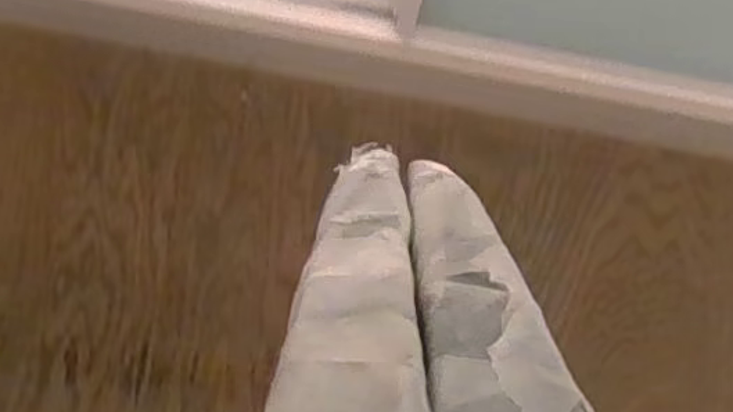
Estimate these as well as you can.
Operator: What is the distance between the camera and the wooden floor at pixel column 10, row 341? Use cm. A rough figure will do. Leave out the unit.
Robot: 67
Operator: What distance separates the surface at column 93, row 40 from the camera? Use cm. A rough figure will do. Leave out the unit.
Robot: 77
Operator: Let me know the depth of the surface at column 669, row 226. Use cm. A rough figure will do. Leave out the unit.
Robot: 77
